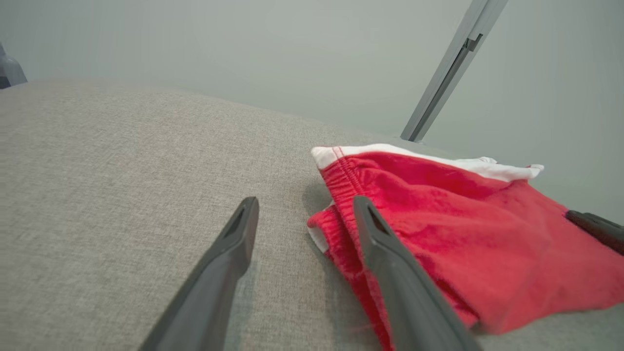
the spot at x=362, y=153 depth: 16.2 centimeters.
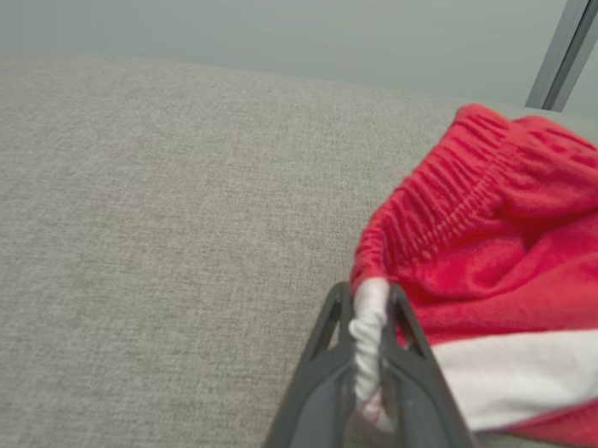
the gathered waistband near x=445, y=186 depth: 11.3 centimeters.
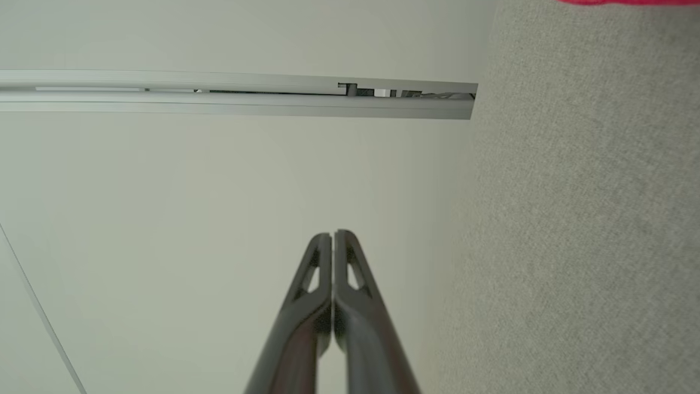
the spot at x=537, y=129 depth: 25.7 centimeters.
